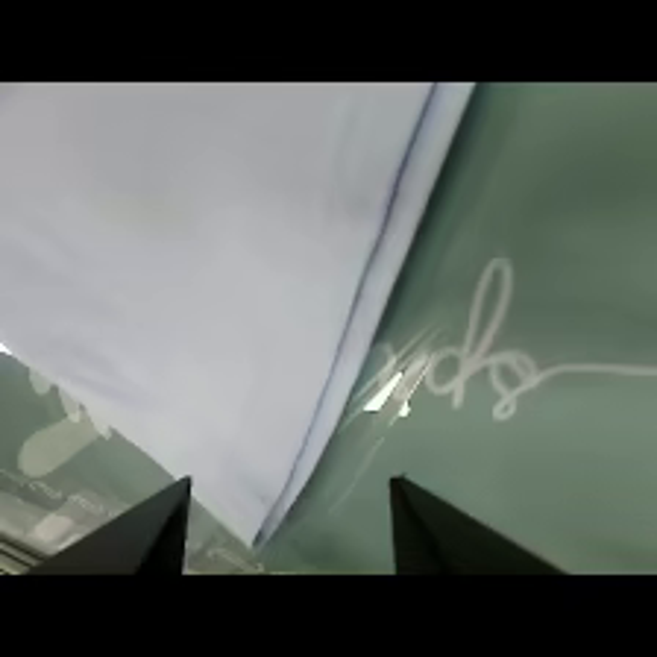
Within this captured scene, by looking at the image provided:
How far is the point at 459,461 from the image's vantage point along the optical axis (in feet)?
0.643

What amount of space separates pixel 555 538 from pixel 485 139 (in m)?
0.115

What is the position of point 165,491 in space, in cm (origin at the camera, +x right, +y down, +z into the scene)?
(-3.2, 3.4, 18.0)

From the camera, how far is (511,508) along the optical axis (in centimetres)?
19.5

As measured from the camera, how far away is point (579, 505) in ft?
0.588

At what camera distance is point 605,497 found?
173mm

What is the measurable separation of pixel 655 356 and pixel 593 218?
3.4cm

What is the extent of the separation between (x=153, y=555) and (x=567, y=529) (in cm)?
11.3

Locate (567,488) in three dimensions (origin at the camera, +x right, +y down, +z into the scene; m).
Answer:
(0.075, 0.033, 0.178)

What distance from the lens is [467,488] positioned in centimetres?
20.0

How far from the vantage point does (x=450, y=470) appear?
200 mm

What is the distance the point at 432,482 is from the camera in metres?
0.208

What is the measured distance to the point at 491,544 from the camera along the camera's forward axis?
5.82 inches

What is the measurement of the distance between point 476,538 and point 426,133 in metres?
0.090

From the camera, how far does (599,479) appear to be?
0.559ft

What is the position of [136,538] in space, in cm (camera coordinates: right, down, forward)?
(-3.3, 3.8, 14.8)

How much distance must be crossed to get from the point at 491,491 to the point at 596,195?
93 millimetres

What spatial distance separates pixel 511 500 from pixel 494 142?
10.2 cm
